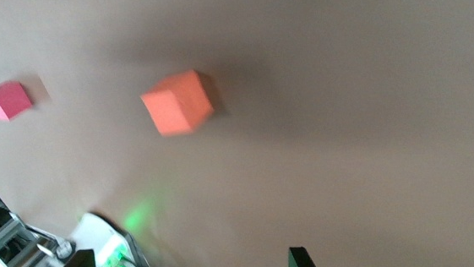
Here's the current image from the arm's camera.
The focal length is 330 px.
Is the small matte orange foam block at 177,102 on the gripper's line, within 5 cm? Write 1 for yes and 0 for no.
0
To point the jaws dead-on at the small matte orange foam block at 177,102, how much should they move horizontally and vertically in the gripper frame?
left by 3.3 cm, then up by 6.9 cm
